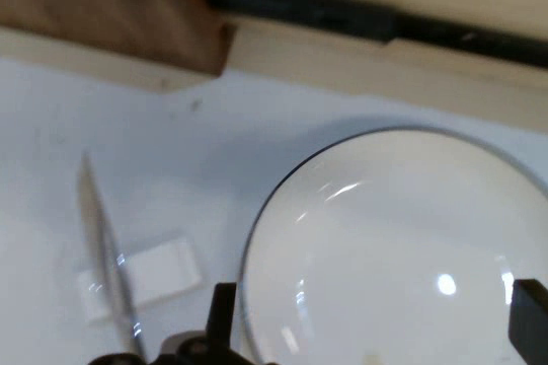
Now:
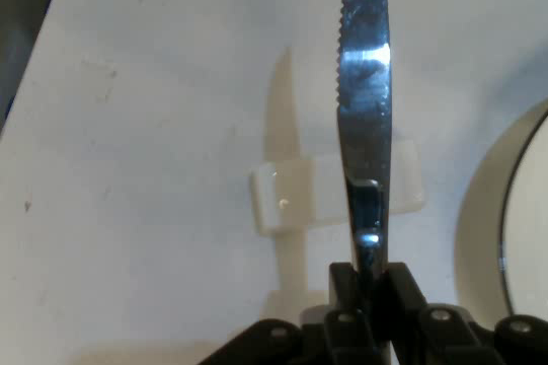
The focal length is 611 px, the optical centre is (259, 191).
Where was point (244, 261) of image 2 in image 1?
[76, 349]
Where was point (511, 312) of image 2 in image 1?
[257, 356]
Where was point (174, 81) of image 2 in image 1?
[13, 220]
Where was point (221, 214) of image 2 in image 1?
[56, 316]
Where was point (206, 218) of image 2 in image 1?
[45, 321]
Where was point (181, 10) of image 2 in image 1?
[14, 165]
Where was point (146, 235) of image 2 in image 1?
[2, 342]
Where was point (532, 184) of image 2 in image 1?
[264, 258]
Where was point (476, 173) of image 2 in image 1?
[237, 254]
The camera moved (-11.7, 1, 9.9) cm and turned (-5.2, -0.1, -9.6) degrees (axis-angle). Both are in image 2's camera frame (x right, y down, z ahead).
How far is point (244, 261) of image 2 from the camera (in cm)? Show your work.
Same point in image 1: (76, 349)
Lens distortion: small
With the camera's turn undone = (76, 349) rotated by (5.2, 0.1, 9.6) degrees = (61, 259)
Shift in x = 61 − 244 = -183 px
Pixels from centre = 61 − 259 = -198 px
Depth = (focal length × move right − pixels from centre × move ahead) ÷ shift = (611 × (-11.7) − (-198) × 9.9) ÷ (-183) = (-7148.7 − (-1960.2)) ÷ (-183) = -5188.5 ÷ (-183) = 28.4 cm
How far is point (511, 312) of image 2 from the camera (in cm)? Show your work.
Same point in image 1: (257, 356)
Lens distortion: small
With the camera's turn undone = (257, 356) rotated by (5.2, 0.1, 9.6) degrees = (236, 296)
Shift in x = 236 − 511 = -275 px
Pixels from centre = 236 − 259 = -23 px
Depth = (focal length × move right − pixels from centre × move ahead) ÷ shift = (611 × (-11.7) − (-23) × 9.9) ÷ (-275) = (-7148.7 − (-227.7)) ÷ (-275) = -6921 ÷ (-275) = 25.2 cm
